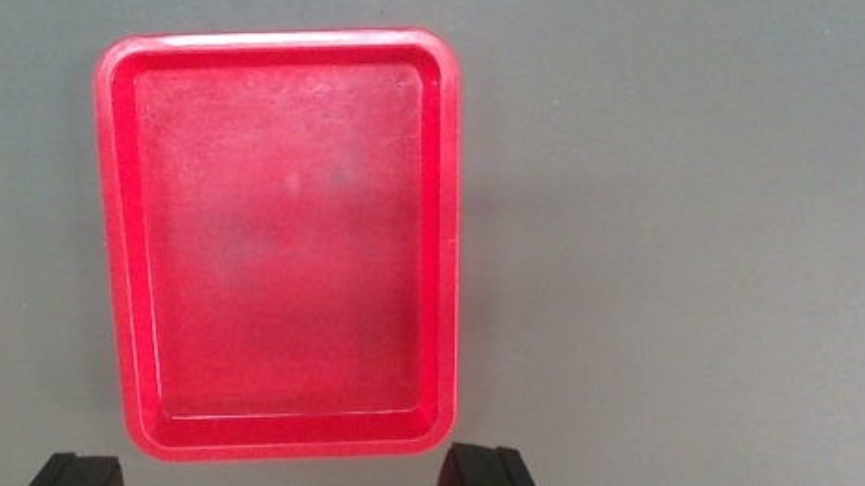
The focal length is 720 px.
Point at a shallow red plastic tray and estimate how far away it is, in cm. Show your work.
Pixel: (279, 169)
Edge pixels: (275, 34), (287, 455)
Size in pixels = sqrt((287 - 275)^2 + (455 - 34)^2) = 421 px
True size: about 32.5 cm
Distance from the camera = focal length * true size / size in pixels = 720 * 32.5 / 421 = 55.6 cm
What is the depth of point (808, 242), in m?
0.576
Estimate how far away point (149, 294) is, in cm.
57.4
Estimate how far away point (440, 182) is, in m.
0.535
